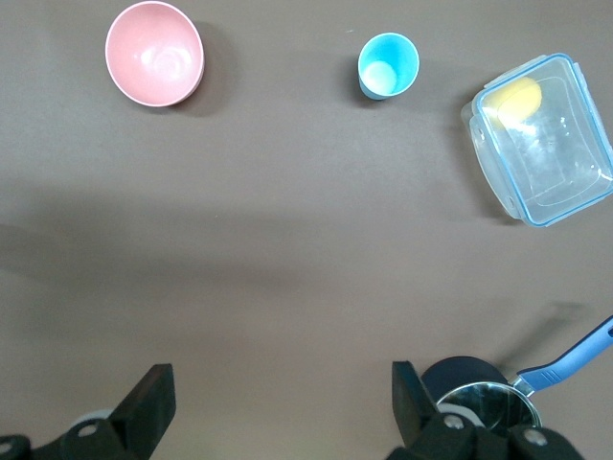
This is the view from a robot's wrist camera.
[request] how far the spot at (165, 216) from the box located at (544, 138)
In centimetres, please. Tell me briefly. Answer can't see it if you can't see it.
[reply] Just about 57 cm.
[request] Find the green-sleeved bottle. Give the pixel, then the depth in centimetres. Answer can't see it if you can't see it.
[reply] can't see it
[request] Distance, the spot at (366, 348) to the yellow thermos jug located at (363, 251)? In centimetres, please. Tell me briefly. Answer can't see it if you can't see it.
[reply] can't see it
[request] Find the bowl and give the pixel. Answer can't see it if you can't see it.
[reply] (155, 53)
